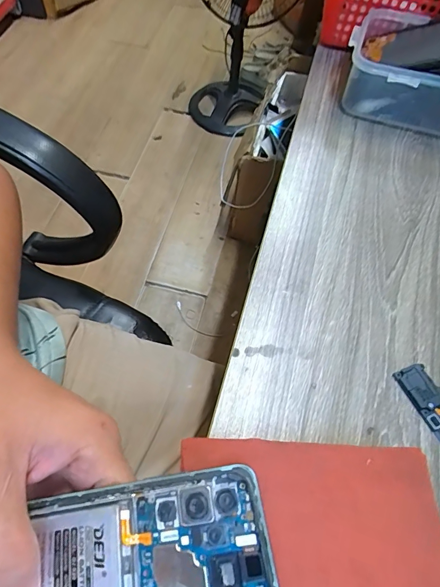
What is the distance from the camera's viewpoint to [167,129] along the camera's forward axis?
1.437 m

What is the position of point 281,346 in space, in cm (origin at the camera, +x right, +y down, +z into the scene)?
(4.0, 3.5, 25.3)

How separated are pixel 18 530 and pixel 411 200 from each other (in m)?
0.336

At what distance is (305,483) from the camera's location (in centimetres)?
17.2

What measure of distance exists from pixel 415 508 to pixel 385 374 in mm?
87

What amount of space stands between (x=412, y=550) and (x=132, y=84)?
5.620 feet

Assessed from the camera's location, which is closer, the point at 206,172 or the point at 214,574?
the point at 214,574

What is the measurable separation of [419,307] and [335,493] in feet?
0.505

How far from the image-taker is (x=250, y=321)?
0.853 ft

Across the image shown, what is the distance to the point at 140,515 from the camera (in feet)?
0.520

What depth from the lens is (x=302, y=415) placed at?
230 millimetres

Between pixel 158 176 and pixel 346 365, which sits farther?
pixel 158 176

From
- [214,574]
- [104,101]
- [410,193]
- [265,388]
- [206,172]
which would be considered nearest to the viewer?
[214,574]

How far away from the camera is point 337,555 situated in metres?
0.161

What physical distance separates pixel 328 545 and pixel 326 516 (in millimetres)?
11

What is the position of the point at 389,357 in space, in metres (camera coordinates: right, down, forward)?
(0.107, 0.041, 0.251)

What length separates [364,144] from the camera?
1.160ft

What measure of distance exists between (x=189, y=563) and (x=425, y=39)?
1.372ft

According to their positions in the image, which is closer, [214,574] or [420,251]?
[214,574]

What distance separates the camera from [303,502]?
0.169 meters

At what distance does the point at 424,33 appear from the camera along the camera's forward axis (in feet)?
1.184

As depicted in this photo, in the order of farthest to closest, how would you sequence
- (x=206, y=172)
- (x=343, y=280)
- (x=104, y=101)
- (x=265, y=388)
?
1. (x=104, y=101)
2. (x=206, y=172)
3. (x=343, y=280)
4. (x=265, y=388)

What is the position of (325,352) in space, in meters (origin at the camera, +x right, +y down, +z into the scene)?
(0.067, 0.038, 0.250)
